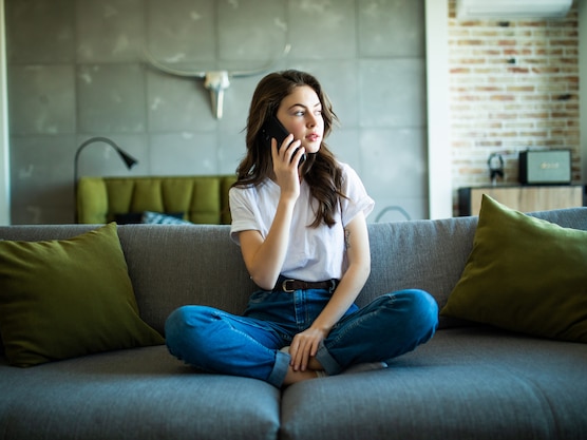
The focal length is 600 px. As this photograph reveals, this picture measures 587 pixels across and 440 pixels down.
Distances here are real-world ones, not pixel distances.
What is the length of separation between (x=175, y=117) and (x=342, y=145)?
1.37 m

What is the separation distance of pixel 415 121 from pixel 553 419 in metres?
3.86

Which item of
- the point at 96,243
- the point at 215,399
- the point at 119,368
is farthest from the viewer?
the point at 96,243

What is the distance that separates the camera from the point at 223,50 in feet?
16.0

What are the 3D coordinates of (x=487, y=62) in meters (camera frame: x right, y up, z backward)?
(1.61, 1.31, -4.95)

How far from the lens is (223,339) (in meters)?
1.50

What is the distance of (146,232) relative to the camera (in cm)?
206

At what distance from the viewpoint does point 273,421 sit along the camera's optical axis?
4.18 feet

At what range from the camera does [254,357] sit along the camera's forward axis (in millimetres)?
1523

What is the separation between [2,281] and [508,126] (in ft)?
14.1

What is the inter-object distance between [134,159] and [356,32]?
6.74ft

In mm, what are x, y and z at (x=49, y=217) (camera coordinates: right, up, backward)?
(-1977, 17, -4895)

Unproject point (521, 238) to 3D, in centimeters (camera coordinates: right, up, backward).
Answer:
(71, -6, -185)

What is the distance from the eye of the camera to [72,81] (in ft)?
15.9

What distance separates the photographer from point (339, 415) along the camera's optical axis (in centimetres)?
127

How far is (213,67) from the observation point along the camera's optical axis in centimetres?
489

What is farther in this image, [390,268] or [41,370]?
[390,268]

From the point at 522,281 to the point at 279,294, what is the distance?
2.38 feet

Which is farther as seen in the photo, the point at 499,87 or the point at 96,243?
the point at 499,87

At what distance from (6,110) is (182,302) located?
3.64 metres

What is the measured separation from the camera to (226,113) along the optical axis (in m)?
4.89

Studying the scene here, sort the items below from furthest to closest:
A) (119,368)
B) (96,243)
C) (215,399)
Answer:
(96,243) > (119,368) > (215,399)

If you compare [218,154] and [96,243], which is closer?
[96,243]
